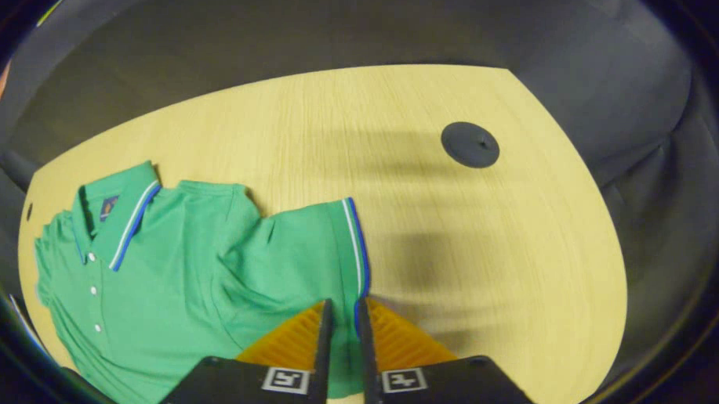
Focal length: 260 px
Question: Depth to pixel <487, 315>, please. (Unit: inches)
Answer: around 5.2 inches

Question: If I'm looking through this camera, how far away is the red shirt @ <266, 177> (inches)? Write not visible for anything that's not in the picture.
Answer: not visible

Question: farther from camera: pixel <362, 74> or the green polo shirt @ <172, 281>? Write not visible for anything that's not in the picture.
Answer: pixel <362, 74>

